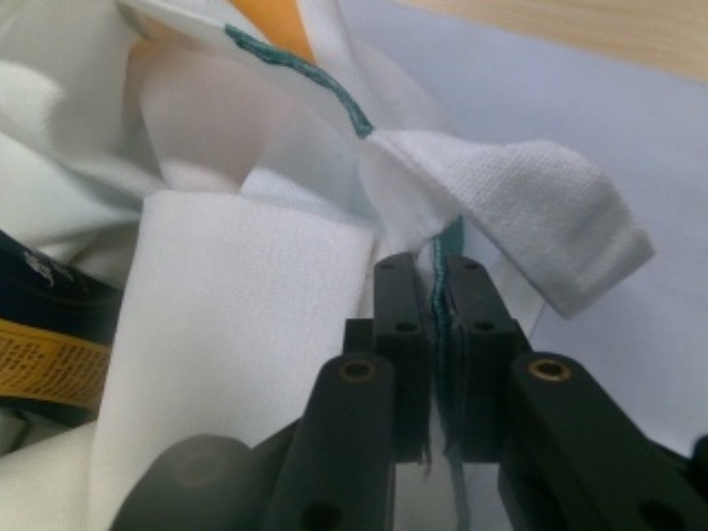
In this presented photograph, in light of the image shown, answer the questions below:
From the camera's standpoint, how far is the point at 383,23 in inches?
10.39

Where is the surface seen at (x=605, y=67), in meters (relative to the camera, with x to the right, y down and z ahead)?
(0.120, -0.094, 0.221)

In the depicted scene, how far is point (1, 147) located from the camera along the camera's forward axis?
0.199 meters

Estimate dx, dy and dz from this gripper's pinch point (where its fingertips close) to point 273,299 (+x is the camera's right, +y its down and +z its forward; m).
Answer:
(-0.035, 0.002, 0.003)

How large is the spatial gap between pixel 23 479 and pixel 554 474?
15.0 cm

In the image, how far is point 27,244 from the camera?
19.3 centimetres

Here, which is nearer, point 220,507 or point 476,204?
point 220,507

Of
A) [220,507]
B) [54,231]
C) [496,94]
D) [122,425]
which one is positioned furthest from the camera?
[496,94]

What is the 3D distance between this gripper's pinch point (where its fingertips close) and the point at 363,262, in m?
0.017

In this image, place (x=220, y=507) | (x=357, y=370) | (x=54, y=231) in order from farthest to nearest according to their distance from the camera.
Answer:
(x=54, y=231) > (x=357, y=370) > (x=220, y=507)

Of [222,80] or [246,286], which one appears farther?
[222,80]

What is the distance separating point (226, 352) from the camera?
4.34 inches

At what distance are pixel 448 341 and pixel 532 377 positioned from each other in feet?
0.064

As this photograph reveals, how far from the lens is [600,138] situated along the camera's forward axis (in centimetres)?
20.6

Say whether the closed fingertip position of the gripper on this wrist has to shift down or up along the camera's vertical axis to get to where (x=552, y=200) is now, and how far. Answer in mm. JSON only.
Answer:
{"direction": "up", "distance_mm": 19}

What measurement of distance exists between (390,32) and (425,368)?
23.4cm

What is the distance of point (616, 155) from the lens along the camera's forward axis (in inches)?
7.91

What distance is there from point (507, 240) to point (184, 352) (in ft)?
0.248

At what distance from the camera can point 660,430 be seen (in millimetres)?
157

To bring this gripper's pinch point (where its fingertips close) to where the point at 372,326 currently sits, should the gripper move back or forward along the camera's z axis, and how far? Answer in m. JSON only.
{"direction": "back", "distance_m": 0.032}

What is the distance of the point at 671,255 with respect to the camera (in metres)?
0.179

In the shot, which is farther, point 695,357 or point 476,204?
point 695,357

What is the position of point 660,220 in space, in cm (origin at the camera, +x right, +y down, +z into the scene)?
(12.4, -1.8, 18.5)

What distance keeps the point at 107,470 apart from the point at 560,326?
6.00 inches

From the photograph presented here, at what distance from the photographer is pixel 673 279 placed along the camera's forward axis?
17.5cm

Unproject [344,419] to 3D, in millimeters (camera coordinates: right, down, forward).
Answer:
(-1, 19, 61)
